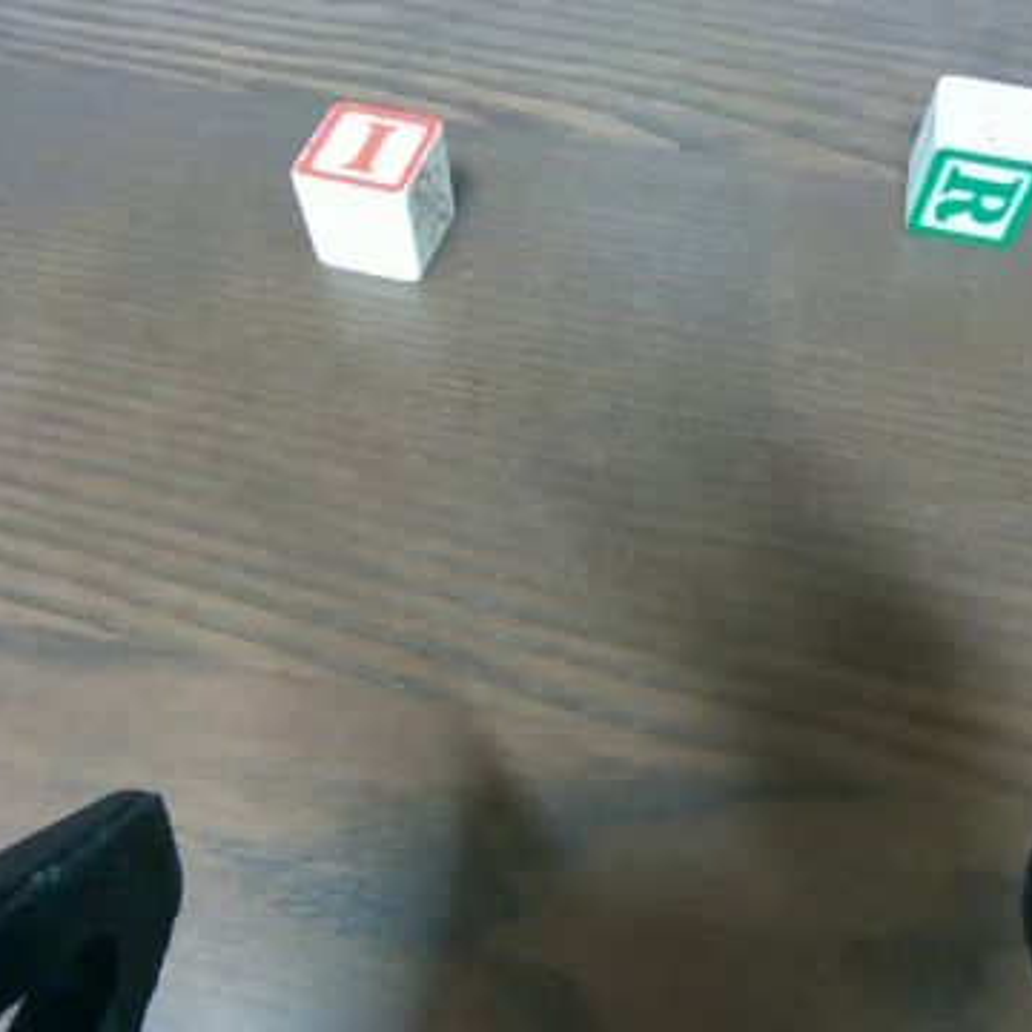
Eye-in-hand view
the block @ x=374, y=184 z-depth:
22.6 cm.
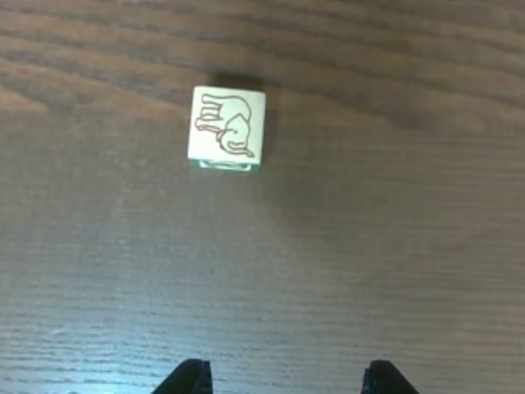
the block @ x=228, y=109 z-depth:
22.5 cm.
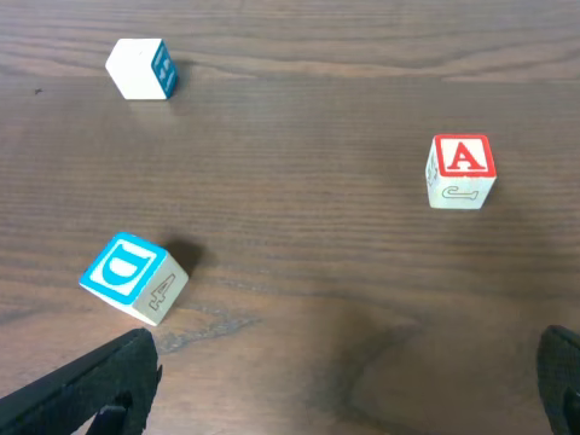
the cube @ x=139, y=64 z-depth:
25.2 cm.
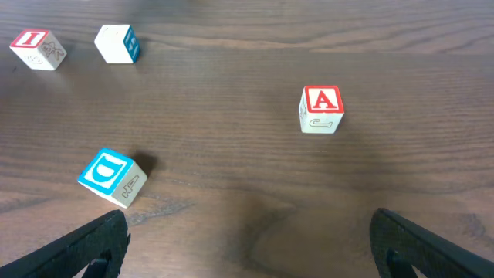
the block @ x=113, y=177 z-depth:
17.4 cm.
